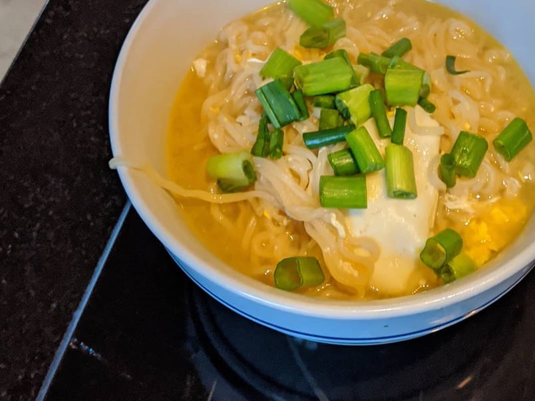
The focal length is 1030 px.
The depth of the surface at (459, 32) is 396mm.
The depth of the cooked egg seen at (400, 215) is 335mm.
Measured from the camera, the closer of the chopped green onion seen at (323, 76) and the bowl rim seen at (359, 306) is the bowl rim.
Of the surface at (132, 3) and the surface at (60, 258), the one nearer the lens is the surface at (60, 258).
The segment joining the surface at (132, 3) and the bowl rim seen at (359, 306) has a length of 171mm.
